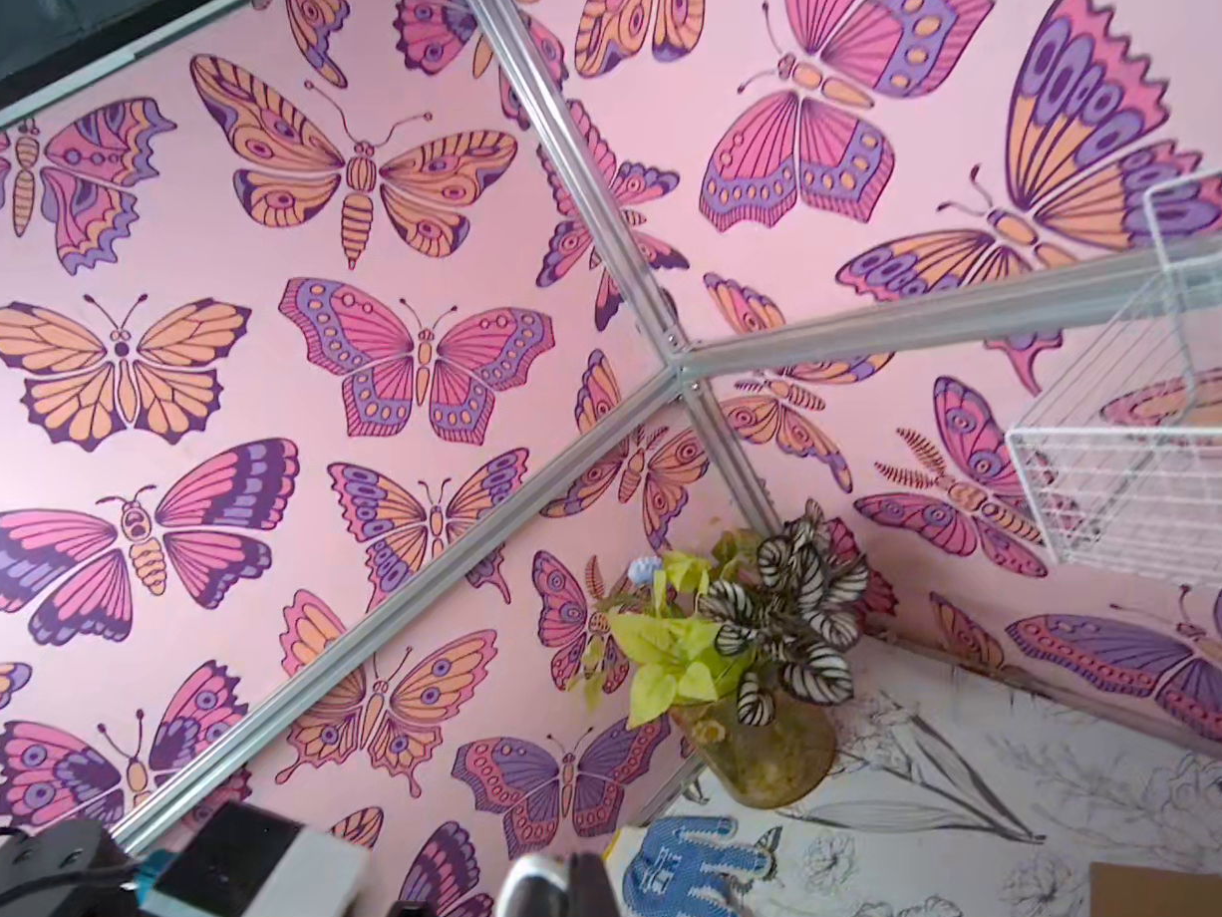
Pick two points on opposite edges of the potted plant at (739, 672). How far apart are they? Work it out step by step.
Real size ≈ 21.3 cm
Opposite edges: (630, 711), (860, 630)
Size in the image = √((860 - 630)² + (711 - 630)²) = 244 px
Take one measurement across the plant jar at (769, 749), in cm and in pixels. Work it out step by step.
Real size ≈ 14.9 cm
Opposite edges: (702, 758), (835, 742)
Size in the image = √((835 - 702)² + (758 - 742)²) = 134 px
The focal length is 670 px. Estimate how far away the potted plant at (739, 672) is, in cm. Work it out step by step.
Depth = focal length × real size / size in the image = 670 × 21.3 / 244 = 58.5 cm
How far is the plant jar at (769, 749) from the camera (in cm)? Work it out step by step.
Depth = focal length × real size / size in the image = 670 × 14.9 / 134 = 74.5 cm
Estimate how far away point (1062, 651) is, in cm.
64.4
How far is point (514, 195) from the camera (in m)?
0.774
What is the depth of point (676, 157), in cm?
67.0
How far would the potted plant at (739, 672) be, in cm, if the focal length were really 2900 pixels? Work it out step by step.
Depth = focal length × real size / size in the image = 2900 × 21.3 / 244 = 253.2 cm
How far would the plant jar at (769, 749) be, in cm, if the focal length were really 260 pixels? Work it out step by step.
Depth = focal length × real size / size in the image = 260 × 14.9 / 134 = 28.9 cm
